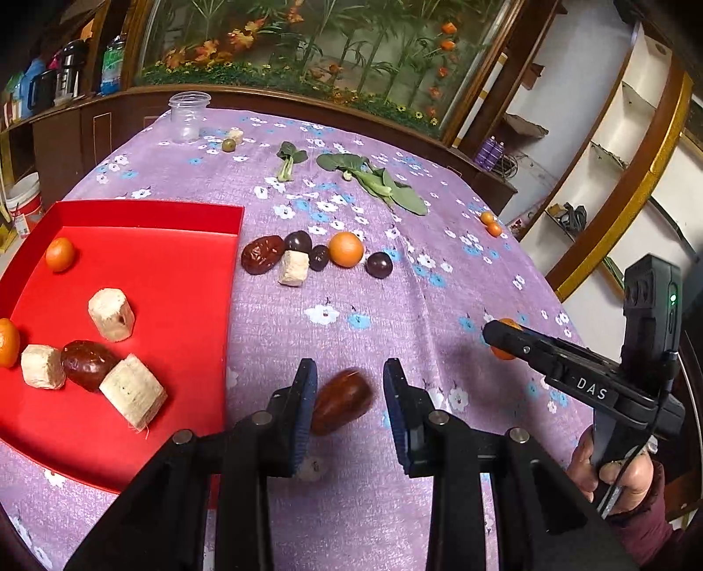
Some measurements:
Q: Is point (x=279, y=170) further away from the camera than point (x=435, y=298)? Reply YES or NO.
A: YES
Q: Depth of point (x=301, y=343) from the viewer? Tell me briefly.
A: Point (x=301, y=343) has a depth from the camera of 197mm.
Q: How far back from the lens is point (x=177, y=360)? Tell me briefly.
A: The z-distance from the camera to point (x=177, y=360) is 149mm.
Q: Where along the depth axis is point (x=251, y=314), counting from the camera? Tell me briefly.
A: The depth of point (x=251, y=314) is 197mm.
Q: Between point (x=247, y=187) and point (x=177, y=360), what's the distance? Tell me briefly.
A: The direct distance between point (x=247, y=187) and point (x=177, y=360) works out to 243mm.
